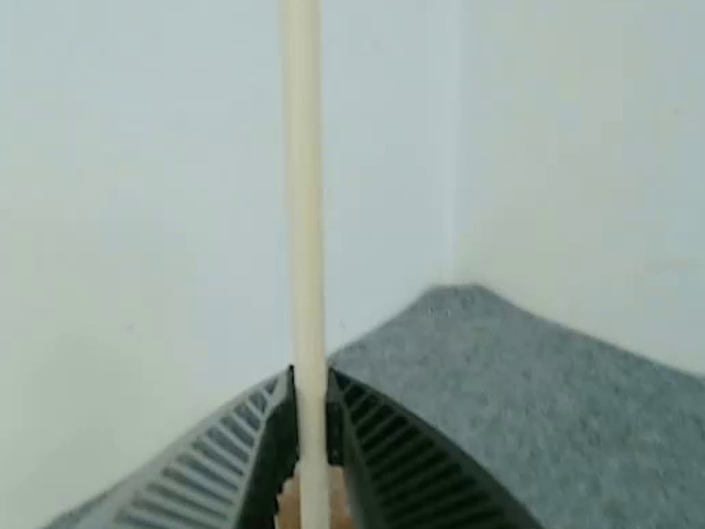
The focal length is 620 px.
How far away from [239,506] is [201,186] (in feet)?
1.353

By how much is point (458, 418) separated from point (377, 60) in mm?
333

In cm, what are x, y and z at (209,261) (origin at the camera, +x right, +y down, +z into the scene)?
(-11.6, -0.2, 50.3)

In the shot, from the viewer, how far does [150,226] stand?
17.93 inches

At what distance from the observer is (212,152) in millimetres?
473

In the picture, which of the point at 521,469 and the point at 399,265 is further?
the point at 399,265

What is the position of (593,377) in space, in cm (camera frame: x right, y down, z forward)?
(23.5, 11.1, 59.9)

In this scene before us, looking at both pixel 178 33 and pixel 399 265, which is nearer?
pixel 178 33

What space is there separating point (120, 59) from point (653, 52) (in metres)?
0.441

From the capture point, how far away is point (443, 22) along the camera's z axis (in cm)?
61.8

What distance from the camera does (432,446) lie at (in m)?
0.099

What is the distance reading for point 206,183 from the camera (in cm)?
47.8

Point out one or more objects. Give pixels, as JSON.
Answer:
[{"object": "wooden chopstick", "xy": [302, 152]}]

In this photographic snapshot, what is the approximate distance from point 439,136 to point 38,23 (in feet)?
1.348

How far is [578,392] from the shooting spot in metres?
0.580

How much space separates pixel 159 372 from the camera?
0.502m

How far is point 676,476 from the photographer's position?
18.97 inches

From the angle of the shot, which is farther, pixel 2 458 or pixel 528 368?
pixel 528 368
